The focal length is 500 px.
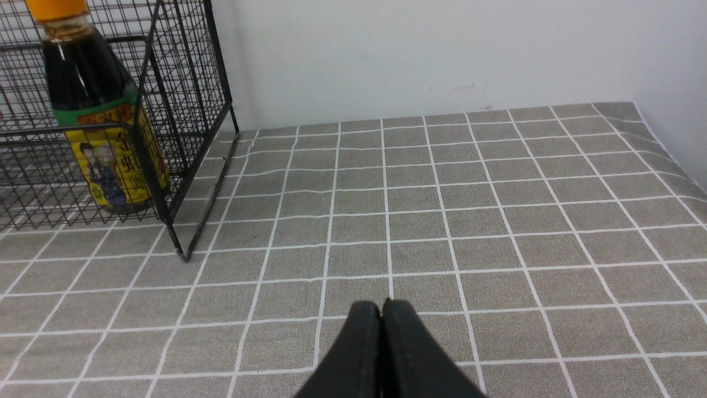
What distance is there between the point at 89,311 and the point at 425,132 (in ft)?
1.192

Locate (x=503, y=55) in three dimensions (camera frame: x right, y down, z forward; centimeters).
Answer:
(15.2, -16.6, 54.8)

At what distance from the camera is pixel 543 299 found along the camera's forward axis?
0.339 m

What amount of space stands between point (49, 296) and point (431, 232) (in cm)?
29.3

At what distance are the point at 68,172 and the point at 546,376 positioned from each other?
1.634ft

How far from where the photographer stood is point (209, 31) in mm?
511

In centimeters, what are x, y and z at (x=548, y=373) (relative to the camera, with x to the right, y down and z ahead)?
(10.7, 9.6, 29.2)

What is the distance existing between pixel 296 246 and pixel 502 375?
187mm

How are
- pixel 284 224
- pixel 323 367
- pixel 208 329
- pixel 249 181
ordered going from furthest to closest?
pixel 249 181 → pixel 284 224 → pixel 208 329 → pixel 323 367

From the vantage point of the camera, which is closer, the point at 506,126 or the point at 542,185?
the point at 542,185

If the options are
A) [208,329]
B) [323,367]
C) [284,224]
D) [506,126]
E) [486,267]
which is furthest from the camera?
[506,126]

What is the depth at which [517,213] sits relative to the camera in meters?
0.419

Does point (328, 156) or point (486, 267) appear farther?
point (328, 156)

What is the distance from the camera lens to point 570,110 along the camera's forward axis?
0.571 meters

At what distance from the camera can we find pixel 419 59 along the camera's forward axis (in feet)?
1.803

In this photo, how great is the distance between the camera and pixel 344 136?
0.559 m

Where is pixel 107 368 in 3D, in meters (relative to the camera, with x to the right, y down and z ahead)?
(-0.160, 0.100, 0.315)

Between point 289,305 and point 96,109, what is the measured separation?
180mm

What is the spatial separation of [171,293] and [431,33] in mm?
365

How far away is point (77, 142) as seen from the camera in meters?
0.339

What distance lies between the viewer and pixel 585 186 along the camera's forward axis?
446 mm

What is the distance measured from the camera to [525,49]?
1.786 ft

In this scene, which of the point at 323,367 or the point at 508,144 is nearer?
the point at 323,367
